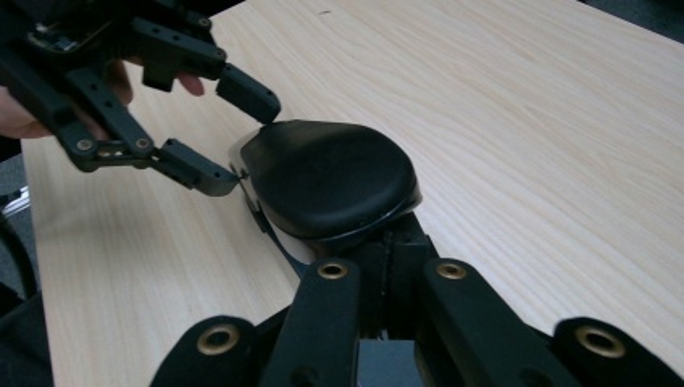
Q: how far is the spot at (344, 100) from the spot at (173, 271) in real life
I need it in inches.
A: 8.7 inches
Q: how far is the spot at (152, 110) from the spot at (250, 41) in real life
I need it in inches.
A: 5.7 inches
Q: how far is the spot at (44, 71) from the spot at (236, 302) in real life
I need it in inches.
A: 6.9 inches
